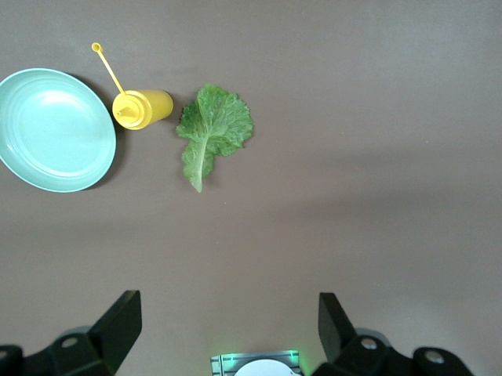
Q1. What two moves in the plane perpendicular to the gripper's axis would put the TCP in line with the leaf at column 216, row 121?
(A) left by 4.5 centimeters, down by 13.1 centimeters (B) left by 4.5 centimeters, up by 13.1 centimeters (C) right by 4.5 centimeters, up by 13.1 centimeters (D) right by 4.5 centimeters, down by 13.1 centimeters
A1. B

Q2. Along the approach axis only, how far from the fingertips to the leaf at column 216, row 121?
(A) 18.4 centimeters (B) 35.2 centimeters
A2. B

